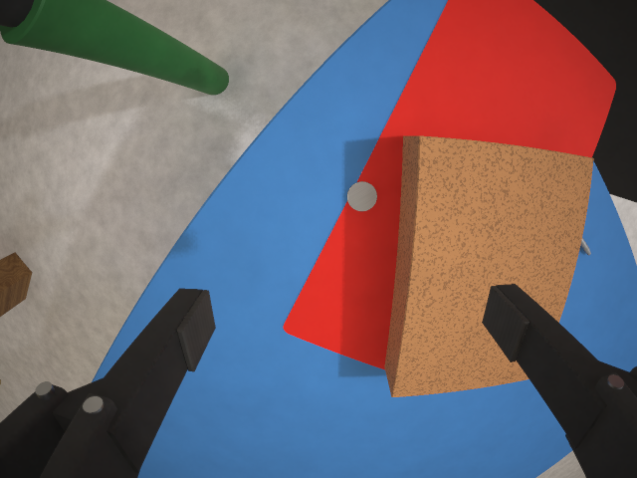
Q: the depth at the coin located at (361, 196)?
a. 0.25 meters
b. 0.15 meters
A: a
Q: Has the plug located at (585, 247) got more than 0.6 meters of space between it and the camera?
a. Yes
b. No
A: b
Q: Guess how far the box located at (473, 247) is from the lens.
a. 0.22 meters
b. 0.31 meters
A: a
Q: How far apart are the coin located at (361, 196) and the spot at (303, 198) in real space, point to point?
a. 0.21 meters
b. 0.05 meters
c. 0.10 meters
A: b
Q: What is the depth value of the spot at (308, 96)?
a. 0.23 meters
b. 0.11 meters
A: a
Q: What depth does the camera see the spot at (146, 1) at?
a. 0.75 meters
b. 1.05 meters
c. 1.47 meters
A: a
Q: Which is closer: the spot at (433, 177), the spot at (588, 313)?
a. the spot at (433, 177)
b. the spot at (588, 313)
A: a
